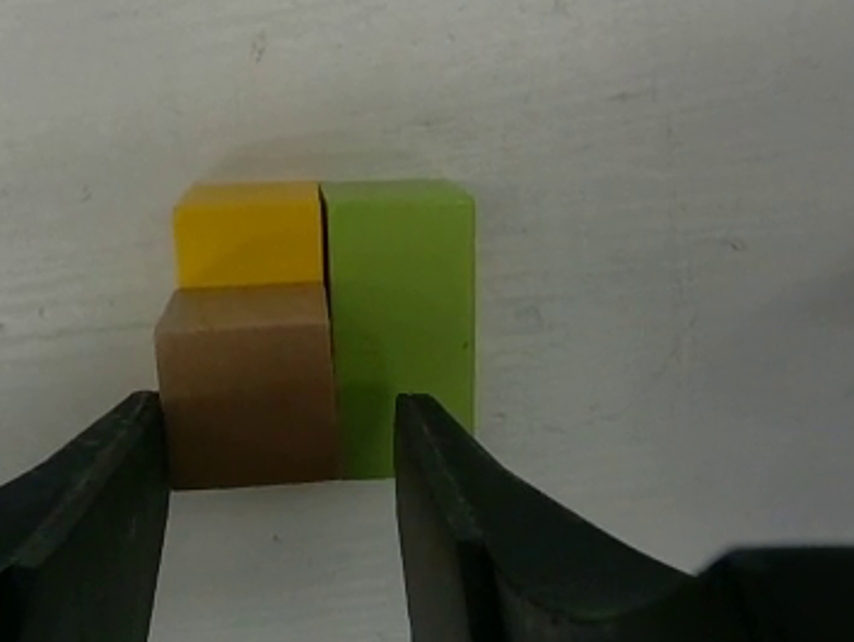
[request] Which edge should a side-to-side scan start from, left or right, if the brown block at pixel (247,375) is meant to come ahead of the lime green block at pixel (396,235)?
[reply] left
[request] If I drag the lime green block at pixel (396,235) straight away from the yellow block at pixel (242,235), which way does it move in the image, left or right?
[reply] right
[request] If you cropped rows off the bottom of the photo one at a time, which of the yellow block at pixel (242,235) or the brown block at pixel (247,375) would disappear first?
[reply] the brown block
[request] A hand reaching in from which edge of the photo is more likely to knock the yellow block at pixel (242,235), right or left?
[reply] left
